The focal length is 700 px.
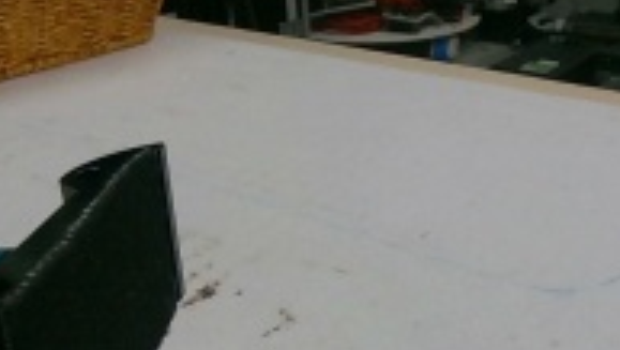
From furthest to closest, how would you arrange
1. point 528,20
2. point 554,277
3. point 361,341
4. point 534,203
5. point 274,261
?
point 528,20
point 534,203
point 274,261
point 554,277
point 361,341

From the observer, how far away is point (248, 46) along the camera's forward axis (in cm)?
55.8

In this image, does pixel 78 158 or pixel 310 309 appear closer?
pixel 310 309

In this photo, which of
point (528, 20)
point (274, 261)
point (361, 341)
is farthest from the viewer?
point (528, 20)

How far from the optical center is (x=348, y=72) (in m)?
0.48

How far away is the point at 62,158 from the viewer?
0.36 metres

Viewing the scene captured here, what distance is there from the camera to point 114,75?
19.60 inches

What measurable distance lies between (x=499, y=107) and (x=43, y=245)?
35.9 cm

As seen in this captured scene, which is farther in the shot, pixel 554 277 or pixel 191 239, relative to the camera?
pixel 191 239

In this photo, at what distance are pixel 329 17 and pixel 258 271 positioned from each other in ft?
8.54

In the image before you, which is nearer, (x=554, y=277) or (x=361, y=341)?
(x=361, y=341)

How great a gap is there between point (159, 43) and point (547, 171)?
0.36 metres

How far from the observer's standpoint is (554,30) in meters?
2.70

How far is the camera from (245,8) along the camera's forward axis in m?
2.22

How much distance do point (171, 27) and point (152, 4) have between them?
7.1cm

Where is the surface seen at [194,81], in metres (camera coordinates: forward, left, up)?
(0.473, 0.075, 0.061)

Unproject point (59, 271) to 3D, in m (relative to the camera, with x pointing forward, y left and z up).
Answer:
(0.067, 0.023, -0.009)

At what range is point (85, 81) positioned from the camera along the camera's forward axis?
0.48 meters

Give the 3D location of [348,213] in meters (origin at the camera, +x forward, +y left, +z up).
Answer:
(0.286, -0.016, -0.016)

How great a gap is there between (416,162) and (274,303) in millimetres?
125

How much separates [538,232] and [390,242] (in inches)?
2.25

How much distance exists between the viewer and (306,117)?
39.9 centimetres

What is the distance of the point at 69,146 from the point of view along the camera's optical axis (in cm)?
37.8
